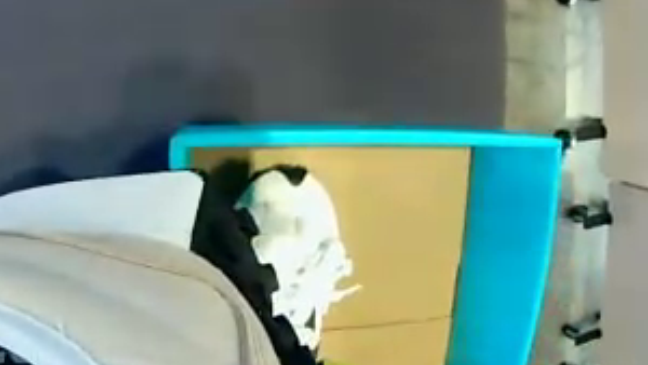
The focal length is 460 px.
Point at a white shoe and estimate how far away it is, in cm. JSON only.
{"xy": [290, 208], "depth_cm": 36.9}
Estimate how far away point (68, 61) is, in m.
0.38
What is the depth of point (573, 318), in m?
1.55
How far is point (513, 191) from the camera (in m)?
0.39
